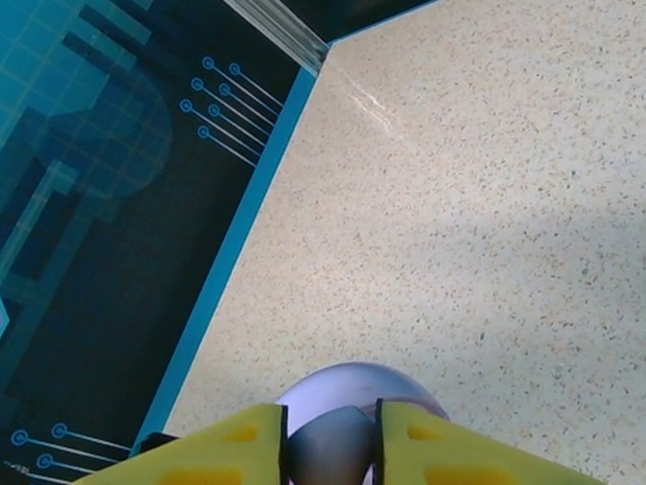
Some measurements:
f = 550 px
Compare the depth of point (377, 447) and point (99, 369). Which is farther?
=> Point (99, 369) is farther.
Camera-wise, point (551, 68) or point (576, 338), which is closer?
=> Point (576, 338) is nearer.
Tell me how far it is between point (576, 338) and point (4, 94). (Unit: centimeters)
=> Estimated: 64.2 cm.
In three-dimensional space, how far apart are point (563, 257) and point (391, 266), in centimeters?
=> About 16.4 cm, straight-line.
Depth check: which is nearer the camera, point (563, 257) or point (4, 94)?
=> Point (563, 257) is nearer the lens.
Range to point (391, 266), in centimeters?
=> I'd say 51.2 cm.
